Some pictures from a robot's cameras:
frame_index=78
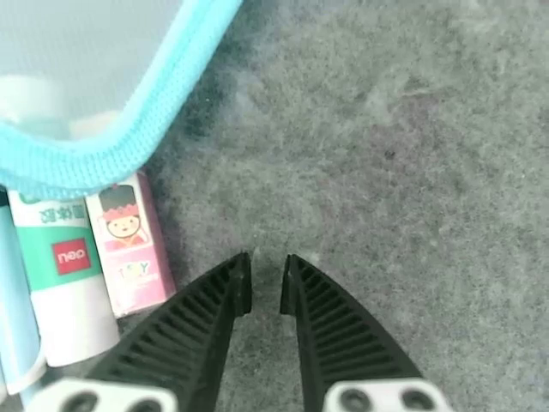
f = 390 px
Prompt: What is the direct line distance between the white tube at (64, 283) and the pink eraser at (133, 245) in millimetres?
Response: 23 millimeters

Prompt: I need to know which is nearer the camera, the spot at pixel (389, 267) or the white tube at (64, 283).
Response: the white tube at (64, 283)

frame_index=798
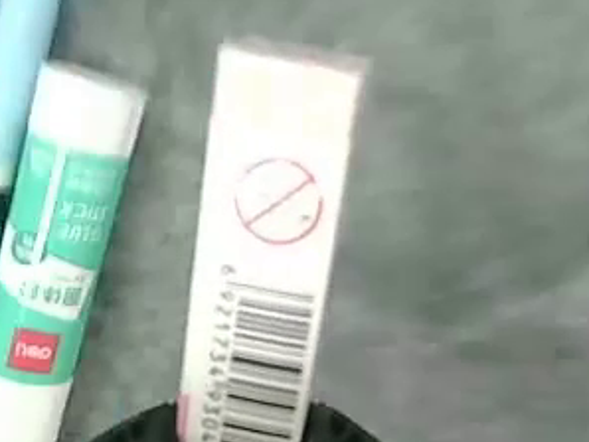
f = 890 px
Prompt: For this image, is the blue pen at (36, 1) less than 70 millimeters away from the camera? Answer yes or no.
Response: no

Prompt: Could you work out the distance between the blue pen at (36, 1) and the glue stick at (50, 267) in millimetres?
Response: 51 millimeters

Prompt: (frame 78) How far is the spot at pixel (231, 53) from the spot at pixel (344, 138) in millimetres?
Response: 52 millimeters

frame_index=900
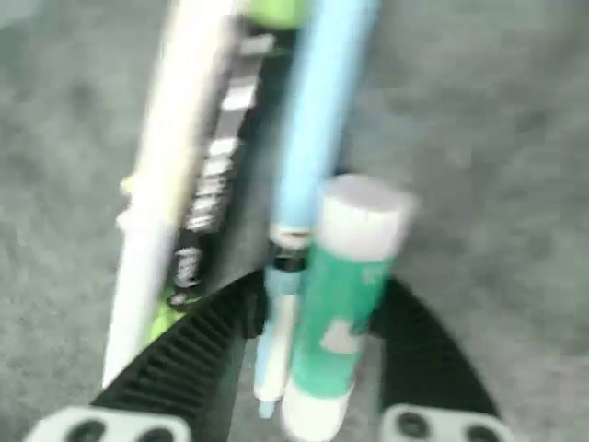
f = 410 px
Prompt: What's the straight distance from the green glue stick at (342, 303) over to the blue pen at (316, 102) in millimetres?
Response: 50 millimeters

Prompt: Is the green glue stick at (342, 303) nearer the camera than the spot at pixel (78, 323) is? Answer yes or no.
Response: yes

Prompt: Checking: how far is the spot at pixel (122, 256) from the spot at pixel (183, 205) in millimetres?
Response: 31 millimeters

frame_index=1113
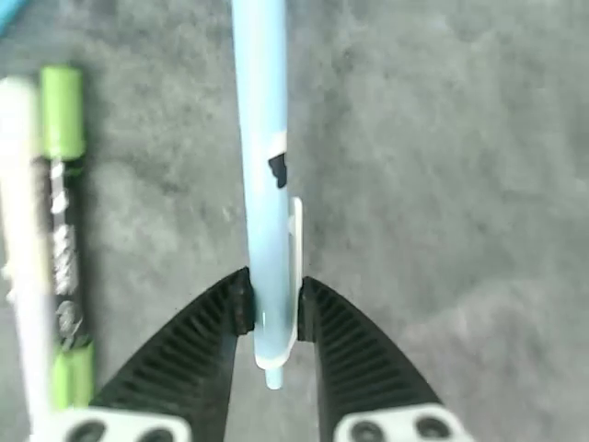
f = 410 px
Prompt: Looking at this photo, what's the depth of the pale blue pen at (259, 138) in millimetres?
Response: 101 millimeters

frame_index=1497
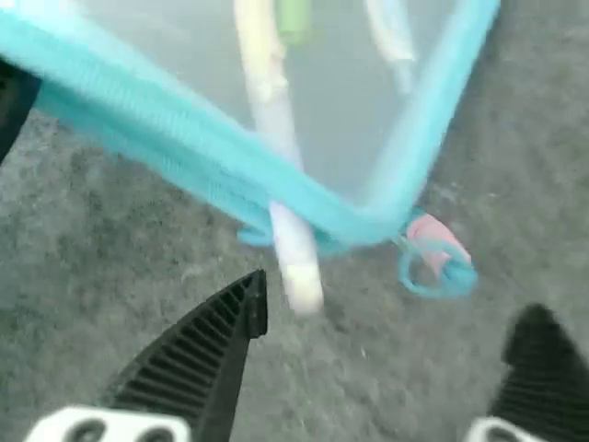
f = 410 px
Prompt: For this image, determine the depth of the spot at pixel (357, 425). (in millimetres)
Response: 242 millimeters

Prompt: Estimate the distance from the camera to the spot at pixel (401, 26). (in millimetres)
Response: 199 millimeters

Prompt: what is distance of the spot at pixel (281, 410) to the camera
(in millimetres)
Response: 239 millimeters

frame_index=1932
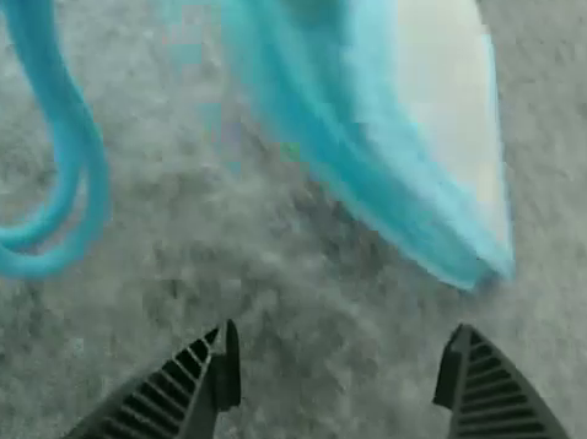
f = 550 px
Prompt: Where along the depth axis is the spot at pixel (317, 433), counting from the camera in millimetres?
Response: 204 millimeters

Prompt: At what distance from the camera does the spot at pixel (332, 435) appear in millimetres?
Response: 206 millimeters

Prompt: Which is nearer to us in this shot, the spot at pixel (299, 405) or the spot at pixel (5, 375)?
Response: the spot at pixel (5, 375)

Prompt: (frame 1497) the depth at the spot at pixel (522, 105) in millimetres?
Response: 208 millimeters

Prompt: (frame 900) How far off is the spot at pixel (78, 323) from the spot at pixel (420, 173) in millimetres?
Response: 116 millimeters

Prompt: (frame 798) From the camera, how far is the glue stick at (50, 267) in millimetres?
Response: 175 millimeters

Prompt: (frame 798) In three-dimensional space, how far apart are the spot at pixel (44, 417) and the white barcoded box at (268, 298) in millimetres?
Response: 88 millimeters

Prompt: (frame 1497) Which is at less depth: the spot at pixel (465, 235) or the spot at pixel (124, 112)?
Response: the spot at pixel (124, 112)

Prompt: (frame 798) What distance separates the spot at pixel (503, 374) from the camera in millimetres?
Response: 201 millimeters

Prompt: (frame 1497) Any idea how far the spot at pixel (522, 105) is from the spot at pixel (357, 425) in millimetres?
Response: 196 millimeters

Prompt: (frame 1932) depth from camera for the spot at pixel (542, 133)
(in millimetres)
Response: 288 millimeters

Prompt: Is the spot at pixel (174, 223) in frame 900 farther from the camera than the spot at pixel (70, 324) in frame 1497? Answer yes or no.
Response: no

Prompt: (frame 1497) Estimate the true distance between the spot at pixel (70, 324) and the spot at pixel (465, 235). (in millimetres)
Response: 215 millimeters

